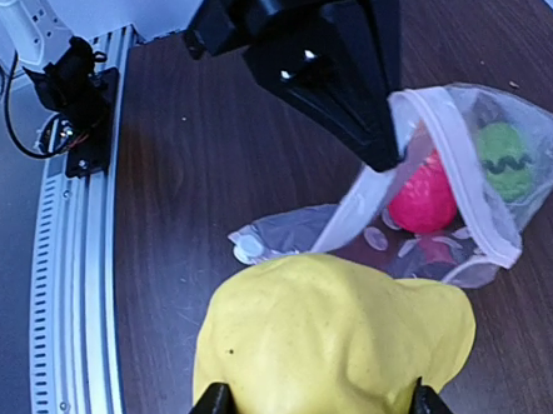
The camera depth at the whitish zipper @ [467, 185] is 157 millimeters.
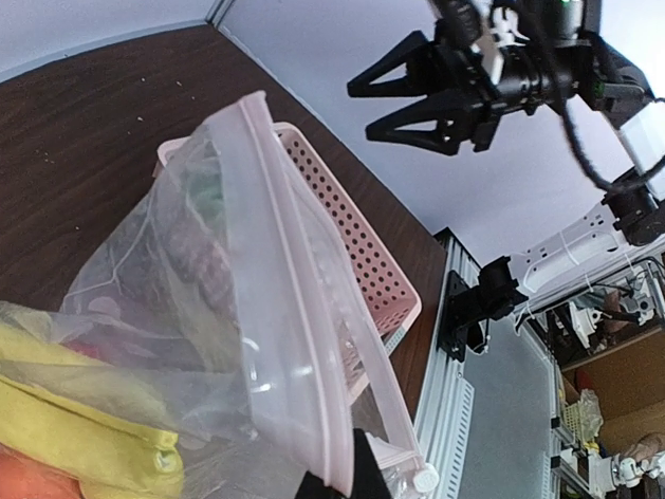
The camera depth at the spot at pixel [428, 388] is 492 millimeters.
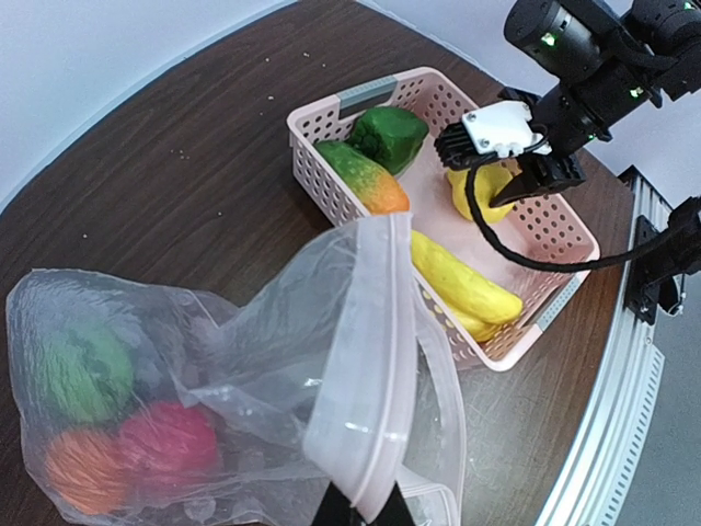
The camera depth at the red apple @ [170, 437] is 228 millimeters.
